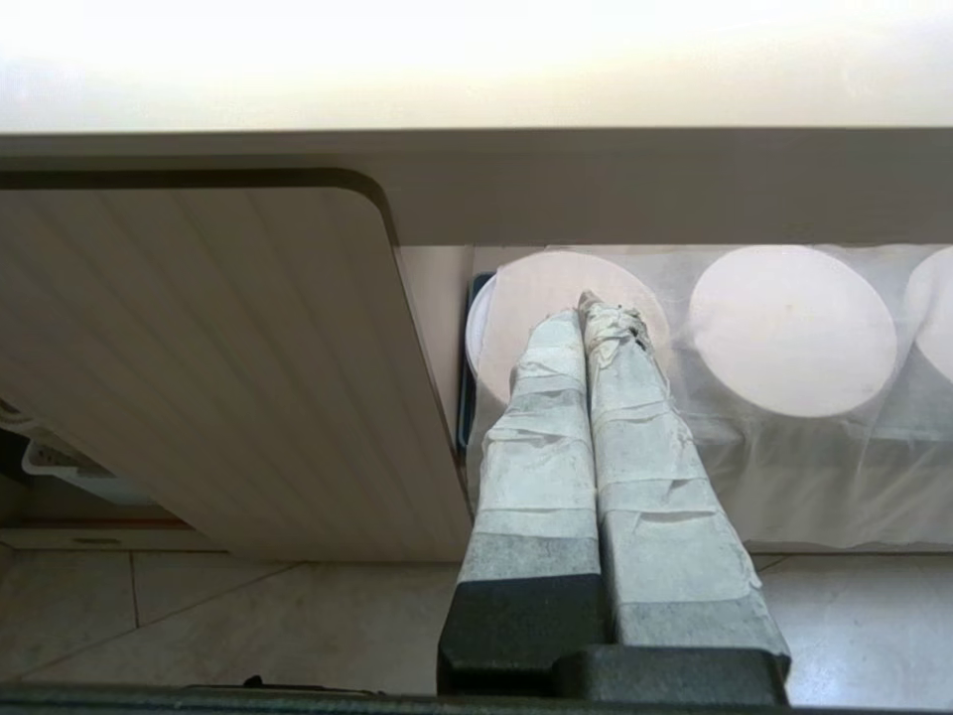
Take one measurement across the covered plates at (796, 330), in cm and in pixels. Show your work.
Physical size: about 24.7 cm
Edges: (688, 321), (898, 340)
Size in the image = sqrt((898 - 688)^2 + (340 - 321)^2) = 211 px
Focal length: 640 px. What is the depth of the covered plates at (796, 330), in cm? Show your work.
Distance = focal length * physical size / size in the image = 640 * 24.7 / 211 = 74.9 cm
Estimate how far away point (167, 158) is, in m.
0.345
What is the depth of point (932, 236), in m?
0.412
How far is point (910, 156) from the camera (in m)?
0.341
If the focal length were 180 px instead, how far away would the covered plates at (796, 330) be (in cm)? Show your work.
Distance = focal length * physical size / size in the image = 180 * 24.7 / 211 = 21.1 cm
